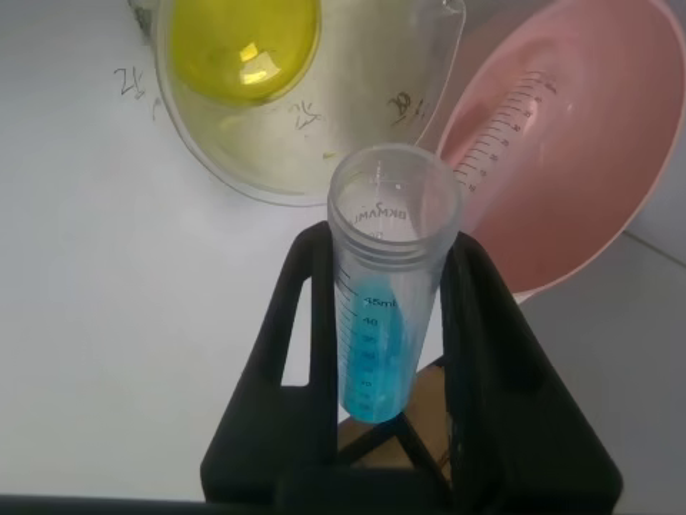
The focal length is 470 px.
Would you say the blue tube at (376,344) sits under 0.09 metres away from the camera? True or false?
False
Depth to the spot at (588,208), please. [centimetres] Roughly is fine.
~27 centimetres
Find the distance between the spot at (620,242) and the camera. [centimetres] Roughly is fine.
~41 centimetres
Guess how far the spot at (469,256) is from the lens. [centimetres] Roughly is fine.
~11 centimetres
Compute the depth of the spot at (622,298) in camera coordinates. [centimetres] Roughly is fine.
~41 centimetres
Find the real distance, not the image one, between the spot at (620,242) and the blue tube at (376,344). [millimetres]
~363 millimetres
